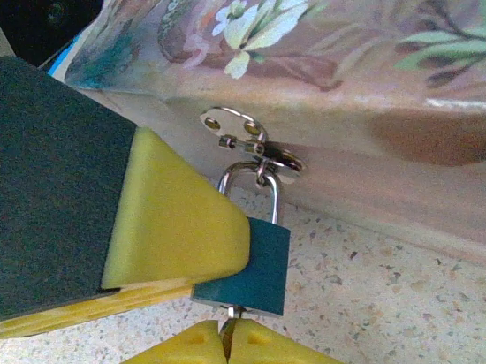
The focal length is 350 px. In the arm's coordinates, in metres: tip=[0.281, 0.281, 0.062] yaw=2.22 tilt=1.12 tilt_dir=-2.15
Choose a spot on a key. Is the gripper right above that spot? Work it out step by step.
Key: pixel (228, 337)
Spot straight below the gripper: (230, 340)
Offset right in the image ≈ 0.007 m
Offset up in the image ≈ -0.002 m
Image right, in the arm's axes = (cos(yaw), sin(yaw)) = (cos(2.22), sin(2.22)) = (-0.605, 0.797)
Image up, in the arm's axes = (-sin(yaw), cos(yaw)) = (-0.797, -0.605)
Move = offset right × image right + offset up × image up = 0.007 × (-0.605, 0.797) + (-0.002) × (-0.797, -0.605) = (-0.003, 0.007) m
New position = tip + move = (0.281, 0.281) + (-0.003, 0.007) = (0.278, 0.288) m
Length of the move = √((-0.003)² + 0.007²) = 0.008 m
Lined up (within 0.02 m)? 0.008 < 0.02, so yes
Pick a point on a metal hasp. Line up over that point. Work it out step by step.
Metal hasp: pixel (246, 138)
Spot straight below the gripper: (230, 340)
Offset right in the image ≈ 0.019 m
Offset up in the image ≈ 0.047 m
Image right, in the arm's axes = (cos(yaw), sin(yaw)) = (cos(2.22), sin(2.22)) = (-0.605, 0.797)
Image up, in the arm's axes = (-sin(yaw), cos(yaw)) = (-0.797, -0.605)
Move = offset right × image right + offset up × image up = 0.019 × (-0.605, 0.797) + 0.047 × (-0.797, -0.605) = (-0.049, -0.013) m
New position = tip + move = (0.281, 0.281) + (-0.049, -0.013) = (0.232, 0.268) m
Length of the move = √((-0.049)² + (-0.013)²) = 0.051 m
Lined up already (within 0.02 m)? 0.051 ≥ 0.02, so no
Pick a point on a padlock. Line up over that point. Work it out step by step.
Padlock: pixel (250, 261)
Spot straight below the gripper: (230, 340)
Offset right in the image ≈ 0.011 m
Offset up in the image ≈ 0.018 m
Image right, in the arm's axes = (cos(yaw), sin(yaw)) = (cos(2.22), sin(2.22)) = (-0.605, 0.797)
Image up, in the arm's axes = (-sin(yaw), cos(yaw)) = (-0.797, -0.605)
Move = offset right × image right + offset up × image up = 0.011 × (-0.605, 0.797) + 0.018 × (-0.797, -0.605) = (-0.021, -0.002) m
New position = tip + move = (0.281, 0.281) + (-0.021, -0.002) = (0.260, 0.279) m
Length of the move = √((-0.021)² + (-0.002)²) = 0.021 m
Lined up already (within 0.02 m)? 0.021 ≥ 0.02, so no
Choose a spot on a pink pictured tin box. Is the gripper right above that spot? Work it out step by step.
Pink pictured tin box: pixel (356, 76)
Spot straight below the gripper: (230, 340)
Offset right in the image ≈ 0.051 m
Offset up in the image ≈ 0.034 m
Image right, in the arm's axes = (cos(yaw), sin(yaw)) = (cos(2.22), sin(2.22)) = (-0.605, 0.797)
Image up, in the arm's axes = (-sin(yaw), cos(yaw)) = (-0.797, -0.605)
Move = offset right × image right + offset up × image up = 0.051 × (-0.605, 0.797) + 0.034 × (-0.797, -0.605) = (-0.058, 0.020) m
New position = tip + move = (0.281, 0.281) + (-0.058, 0.020) = (0.223, 0.301) m
Length of the move = √((-0.058)² + 0.020²) = 0.061 m
Lined up (within 0.02 m)? 0.061 ≥ 0.02, so no
